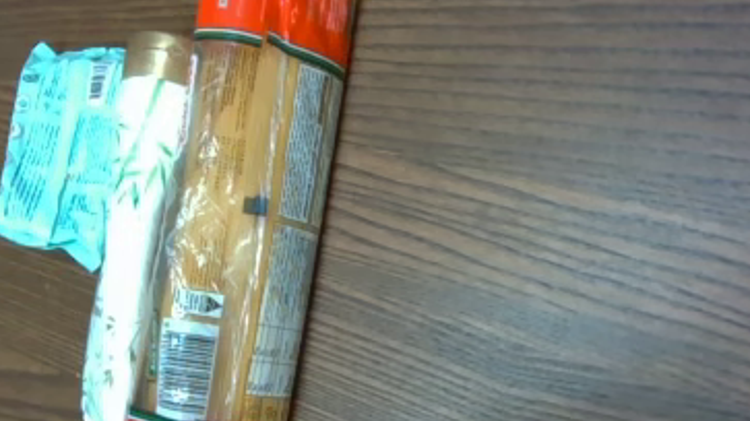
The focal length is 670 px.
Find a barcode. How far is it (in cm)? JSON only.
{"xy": [189, 339], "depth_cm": 30.3}
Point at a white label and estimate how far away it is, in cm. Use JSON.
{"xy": [294, 242], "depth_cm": 32.3}
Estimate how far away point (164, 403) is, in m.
0.30
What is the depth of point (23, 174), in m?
0.38
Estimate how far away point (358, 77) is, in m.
0.35
